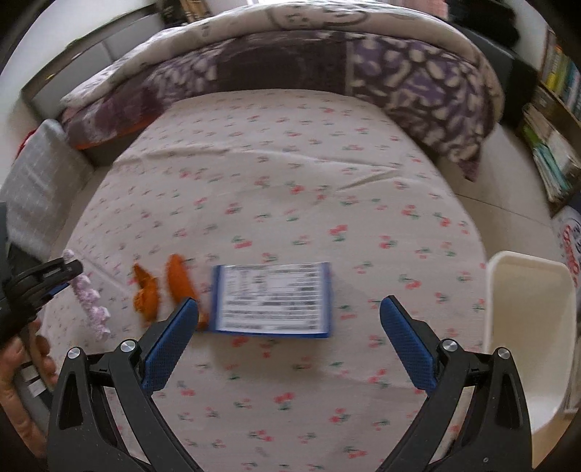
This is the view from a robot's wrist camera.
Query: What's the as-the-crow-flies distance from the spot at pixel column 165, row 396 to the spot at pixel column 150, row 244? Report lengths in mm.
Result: 168 millimeters
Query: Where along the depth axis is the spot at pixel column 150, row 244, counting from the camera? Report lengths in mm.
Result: 224 millimeters
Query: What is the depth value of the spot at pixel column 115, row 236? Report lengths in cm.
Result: 24.1 centimeters
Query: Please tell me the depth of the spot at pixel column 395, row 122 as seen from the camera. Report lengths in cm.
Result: 33.3 centimeters
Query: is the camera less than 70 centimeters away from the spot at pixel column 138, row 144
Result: yes
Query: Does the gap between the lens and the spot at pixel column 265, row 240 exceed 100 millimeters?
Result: yes
